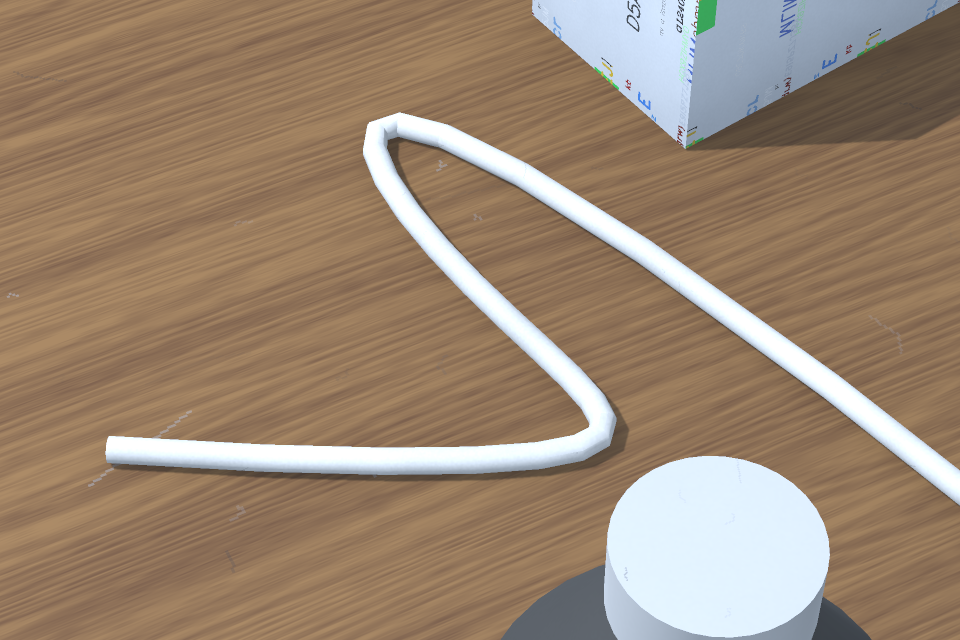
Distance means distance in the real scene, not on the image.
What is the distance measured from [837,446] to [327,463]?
12.1 centimetres

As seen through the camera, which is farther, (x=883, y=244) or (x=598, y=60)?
(x=598, y=60)

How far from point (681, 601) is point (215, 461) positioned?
237mm

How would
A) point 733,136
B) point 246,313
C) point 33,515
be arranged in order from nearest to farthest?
point 33,515 → point 246,313 → point 733,136

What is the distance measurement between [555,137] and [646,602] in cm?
31.0

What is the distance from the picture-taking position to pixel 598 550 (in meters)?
0.494

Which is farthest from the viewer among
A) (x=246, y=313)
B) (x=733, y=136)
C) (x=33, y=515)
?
(x=733, y=136)

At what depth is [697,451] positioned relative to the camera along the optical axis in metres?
0.513

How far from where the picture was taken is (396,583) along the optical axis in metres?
0.488

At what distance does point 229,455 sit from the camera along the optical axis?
50.5 centimetres

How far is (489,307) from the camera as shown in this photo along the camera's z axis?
53.6cm

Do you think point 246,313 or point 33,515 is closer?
point 33,515

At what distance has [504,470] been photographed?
19.93 inches

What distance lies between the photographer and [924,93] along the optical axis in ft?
1.951

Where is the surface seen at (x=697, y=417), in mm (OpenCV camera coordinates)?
(52, 23, 520)

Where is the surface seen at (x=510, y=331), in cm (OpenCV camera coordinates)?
(0.7, 0.3, 53.2)

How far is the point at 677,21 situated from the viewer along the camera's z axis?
1.817 feet

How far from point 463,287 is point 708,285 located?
2.41 inches

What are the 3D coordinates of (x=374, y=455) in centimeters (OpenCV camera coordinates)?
(-2.5, 3.2, 50.4)

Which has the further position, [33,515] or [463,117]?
[463,117]

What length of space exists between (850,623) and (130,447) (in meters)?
0.222

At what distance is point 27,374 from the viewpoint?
530 mm

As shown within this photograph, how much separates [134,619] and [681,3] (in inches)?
8.10
